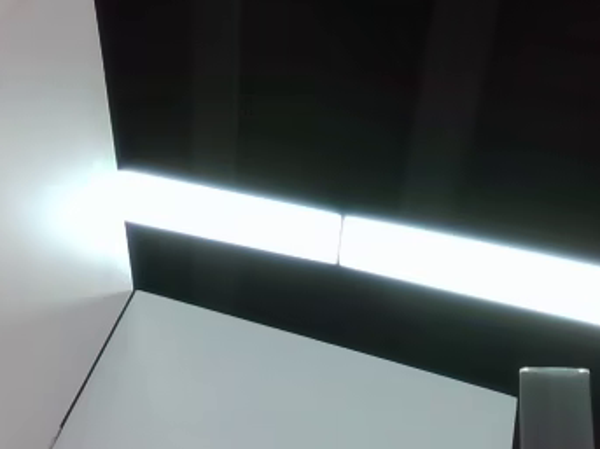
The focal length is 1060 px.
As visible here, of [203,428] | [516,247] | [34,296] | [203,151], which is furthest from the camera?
[203,151]

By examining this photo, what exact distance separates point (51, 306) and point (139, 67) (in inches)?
105.76

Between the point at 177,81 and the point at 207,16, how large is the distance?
0.318m

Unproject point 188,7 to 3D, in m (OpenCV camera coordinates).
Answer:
(-0.347, -0.673, 3.271)

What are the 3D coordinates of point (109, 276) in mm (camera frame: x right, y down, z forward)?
(-189, 52, 1062)

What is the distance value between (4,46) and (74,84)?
132 millimetres

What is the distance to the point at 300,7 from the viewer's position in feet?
10.221

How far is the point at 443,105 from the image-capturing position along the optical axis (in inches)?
125.24

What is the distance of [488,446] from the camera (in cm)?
102.8

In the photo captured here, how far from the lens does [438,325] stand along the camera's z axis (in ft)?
12.254

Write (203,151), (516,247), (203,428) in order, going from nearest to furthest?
(203,428), (516,247), (203,151)

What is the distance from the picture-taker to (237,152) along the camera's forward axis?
3624mm

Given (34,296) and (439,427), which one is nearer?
(34,296)

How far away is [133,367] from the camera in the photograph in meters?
1.063

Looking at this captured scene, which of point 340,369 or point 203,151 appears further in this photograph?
point 203,151

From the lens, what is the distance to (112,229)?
1041mm

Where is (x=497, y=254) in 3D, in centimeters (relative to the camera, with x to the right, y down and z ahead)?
(59.6, 8.9, 322.5)

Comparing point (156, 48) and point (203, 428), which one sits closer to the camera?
point (203, 428)

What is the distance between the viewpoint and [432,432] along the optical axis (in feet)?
3.384

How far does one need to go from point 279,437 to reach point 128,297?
23.4cm

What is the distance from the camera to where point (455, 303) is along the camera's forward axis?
3.627 metres

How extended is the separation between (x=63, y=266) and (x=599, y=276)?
8.000 feet

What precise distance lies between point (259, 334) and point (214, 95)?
2.442 meters
